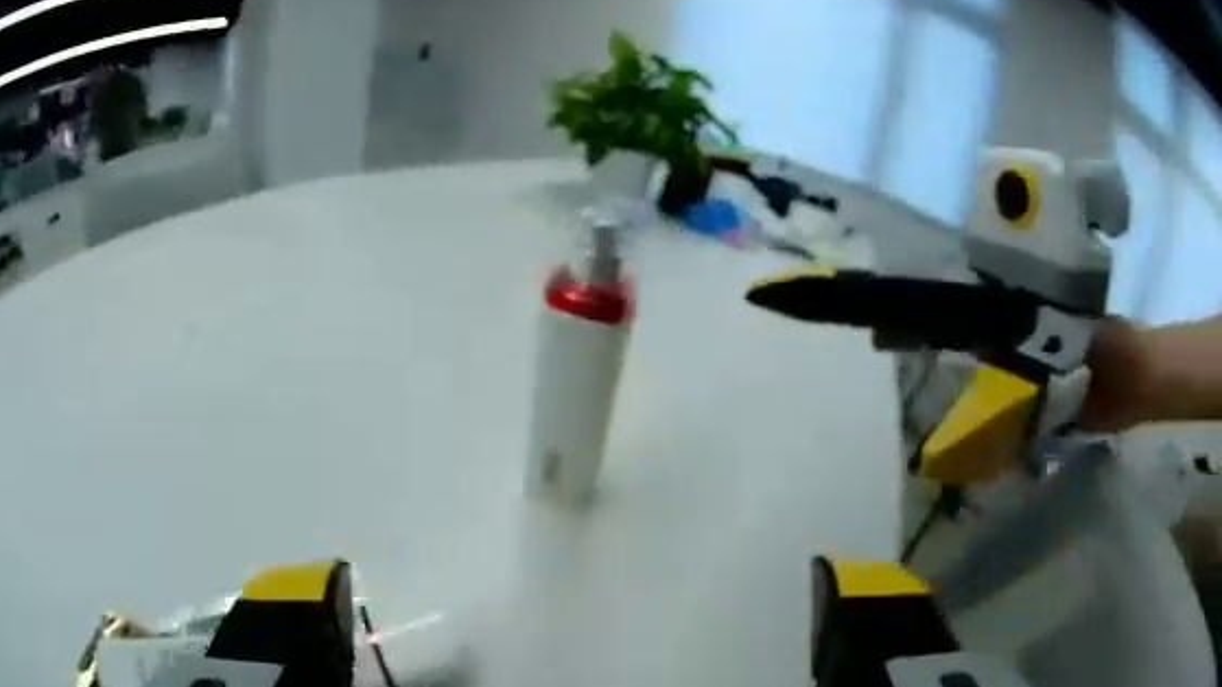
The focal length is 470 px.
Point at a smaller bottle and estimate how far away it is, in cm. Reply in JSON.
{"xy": [589, 298], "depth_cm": 19.6}
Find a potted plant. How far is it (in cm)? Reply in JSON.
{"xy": [637, 112], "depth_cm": 78.9}
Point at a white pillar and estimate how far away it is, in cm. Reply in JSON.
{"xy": [300, 44], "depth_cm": 173.1}
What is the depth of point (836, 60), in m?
1.499
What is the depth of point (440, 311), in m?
0.439
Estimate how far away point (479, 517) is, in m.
0.244
